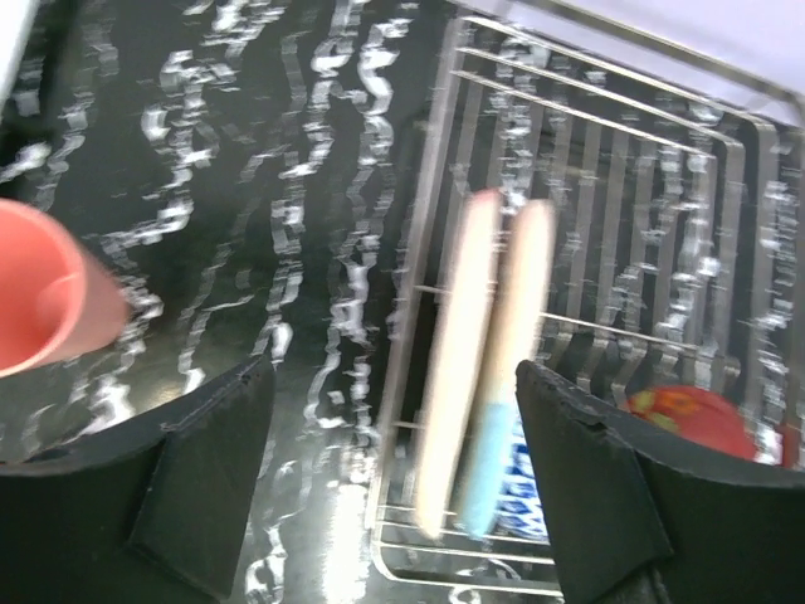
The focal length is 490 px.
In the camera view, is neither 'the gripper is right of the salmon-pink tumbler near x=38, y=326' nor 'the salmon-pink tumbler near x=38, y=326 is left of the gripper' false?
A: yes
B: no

A

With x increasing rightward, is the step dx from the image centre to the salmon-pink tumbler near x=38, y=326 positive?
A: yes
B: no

B

